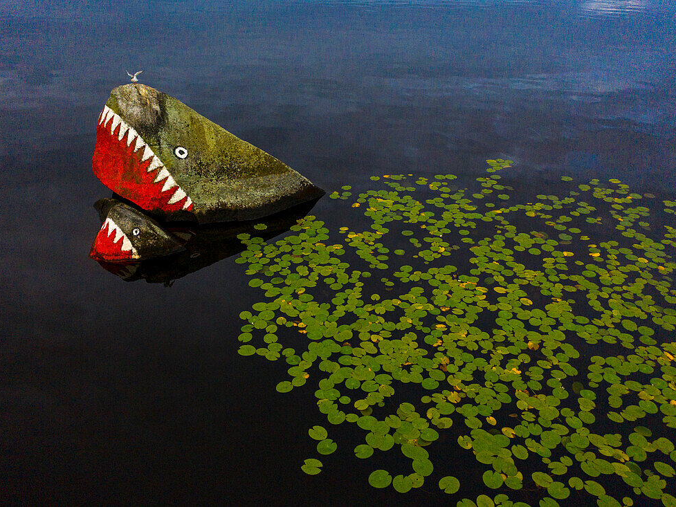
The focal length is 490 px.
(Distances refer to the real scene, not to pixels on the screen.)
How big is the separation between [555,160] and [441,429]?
738cm

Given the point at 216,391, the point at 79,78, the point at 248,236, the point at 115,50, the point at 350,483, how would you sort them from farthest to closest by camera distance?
the point at 115,50
the point at 79,78
the point at 248,236
the point at 216,391
the point at 350,483

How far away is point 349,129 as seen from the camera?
11.3 meters

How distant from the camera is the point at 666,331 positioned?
540 centimetres

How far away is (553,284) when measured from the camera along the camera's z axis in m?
6.08

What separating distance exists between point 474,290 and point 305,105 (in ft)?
27.6

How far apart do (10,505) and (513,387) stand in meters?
4.22

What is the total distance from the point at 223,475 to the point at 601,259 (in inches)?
215

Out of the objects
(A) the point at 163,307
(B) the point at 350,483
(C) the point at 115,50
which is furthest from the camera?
(C) the point at 115,50

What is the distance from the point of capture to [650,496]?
12.5ft

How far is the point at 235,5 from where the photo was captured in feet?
92.2

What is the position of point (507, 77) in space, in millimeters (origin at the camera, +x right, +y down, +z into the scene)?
(5325, -5555, 15702)

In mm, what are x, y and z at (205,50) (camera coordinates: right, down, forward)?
(-4836, -7407, 17869)

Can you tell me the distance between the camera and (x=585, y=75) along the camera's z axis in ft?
53.4

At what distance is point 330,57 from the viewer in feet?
56.6

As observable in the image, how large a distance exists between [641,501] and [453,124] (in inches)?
369

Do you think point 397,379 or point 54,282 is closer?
point 397,379

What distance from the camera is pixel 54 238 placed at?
22.6 feet

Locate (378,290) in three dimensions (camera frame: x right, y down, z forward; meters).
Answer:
(0.48, 0.45, 5.93)

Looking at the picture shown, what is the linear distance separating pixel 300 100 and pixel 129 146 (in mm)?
6978

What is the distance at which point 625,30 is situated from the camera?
77.6 feet

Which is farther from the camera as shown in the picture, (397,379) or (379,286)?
(379,286)

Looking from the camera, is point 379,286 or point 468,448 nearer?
point 468,448
